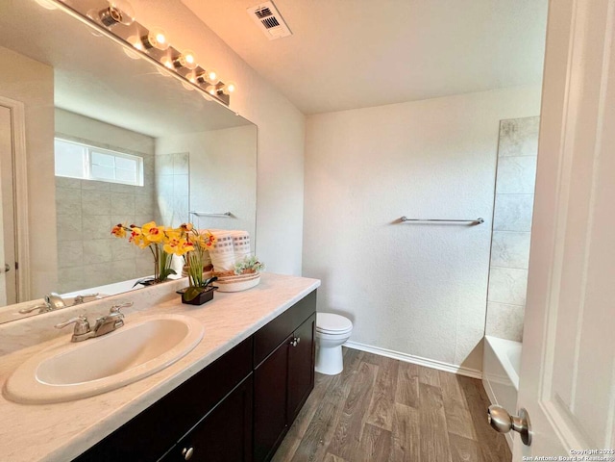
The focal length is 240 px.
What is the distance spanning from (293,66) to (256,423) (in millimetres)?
2105

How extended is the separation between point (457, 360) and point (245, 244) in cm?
201

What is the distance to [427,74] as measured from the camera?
1717 mm

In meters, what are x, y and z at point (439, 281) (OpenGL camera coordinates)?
(1.13, -0.43, -2.05)

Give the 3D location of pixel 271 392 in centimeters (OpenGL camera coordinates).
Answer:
(-17, -78, -116)

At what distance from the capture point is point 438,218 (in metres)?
2.03

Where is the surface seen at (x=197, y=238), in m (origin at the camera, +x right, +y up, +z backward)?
(-0.57, -0.04, -1.25)

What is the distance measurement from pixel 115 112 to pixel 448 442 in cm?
247

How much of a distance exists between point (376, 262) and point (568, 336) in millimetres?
1873

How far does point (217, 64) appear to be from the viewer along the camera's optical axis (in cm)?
145

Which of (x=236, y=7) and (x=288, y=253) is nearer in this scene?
(x=236, y=7)

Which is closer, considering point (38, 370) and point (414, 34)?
point (38, 370)

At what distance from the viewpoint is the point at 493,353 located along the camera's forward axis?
1.72 meters

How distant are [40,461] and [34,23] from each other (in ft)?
4.10

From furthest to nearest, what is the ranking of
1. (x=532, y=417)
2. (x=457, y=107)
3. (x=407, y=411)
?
(x=457, y=107), (x=407, y=411), (x=532, y=417)

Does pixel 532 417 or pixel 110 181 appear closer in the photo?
pixel 532 417

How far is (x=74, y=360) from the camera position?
0.76 metres

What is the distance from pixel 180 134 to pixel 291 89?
1.08m

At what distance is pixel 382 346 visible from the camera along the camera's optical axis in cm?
227

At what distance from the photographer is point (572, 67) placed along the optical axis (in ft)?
1.41

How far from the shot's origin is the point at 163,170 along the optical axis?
1262 millimetres

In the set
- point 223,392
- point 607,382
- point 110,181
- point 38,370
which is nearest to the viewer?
point 607,382

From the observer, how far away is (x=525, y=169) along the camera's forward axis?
5.85 ft
